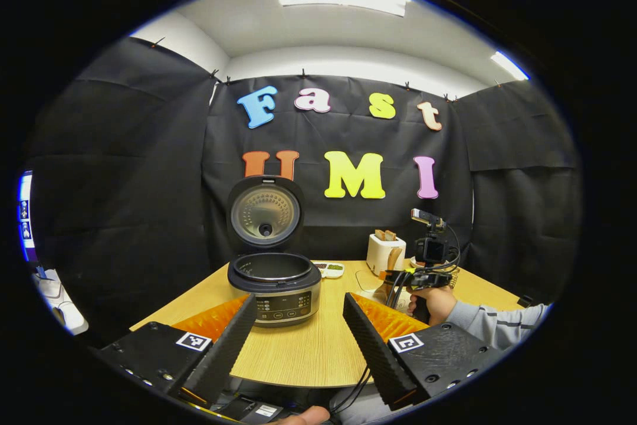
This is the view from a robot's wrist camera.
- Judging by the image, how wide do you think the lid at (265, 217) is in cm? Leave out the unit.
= 20.9
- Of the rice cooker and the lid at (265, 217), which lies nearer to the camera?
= rice cooker
